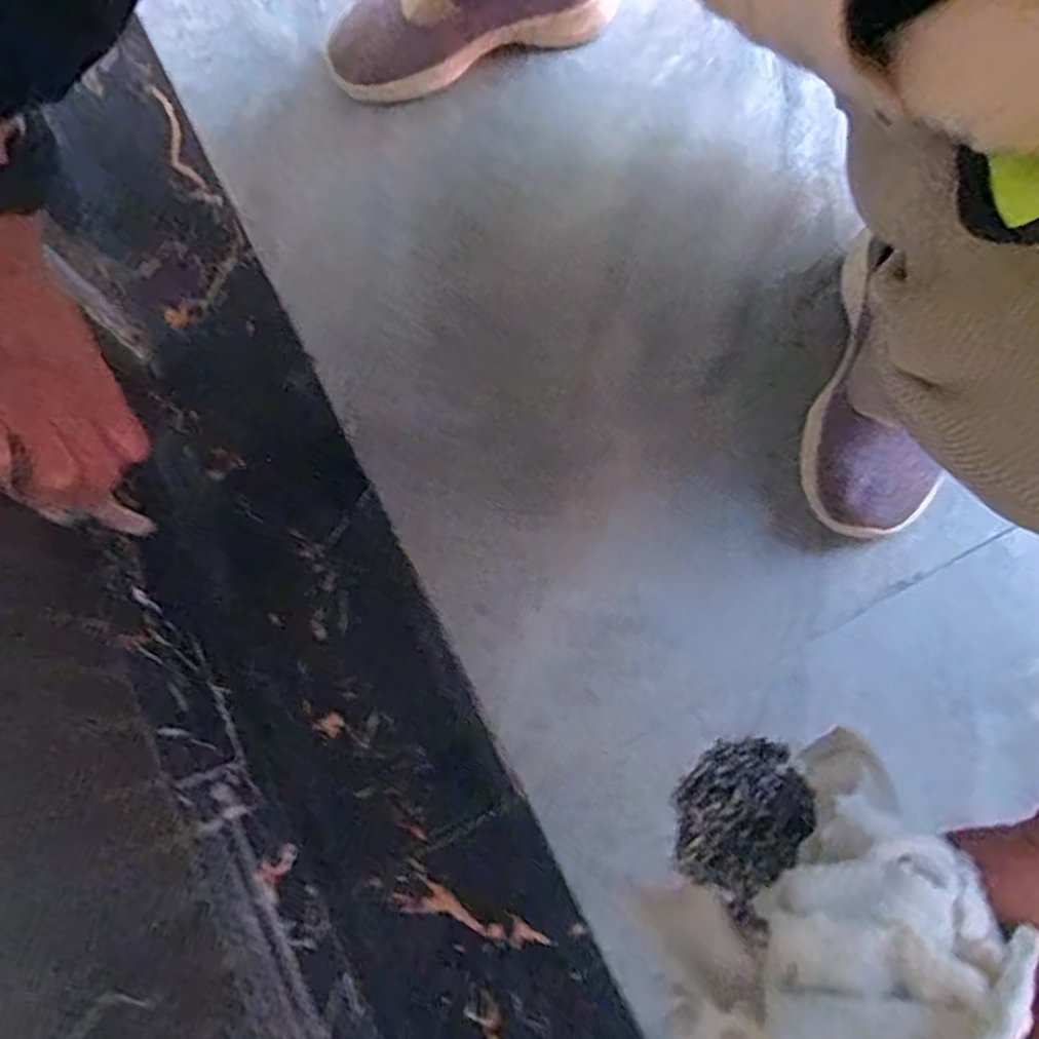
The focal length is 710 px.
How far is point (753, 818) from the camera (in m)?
0.239
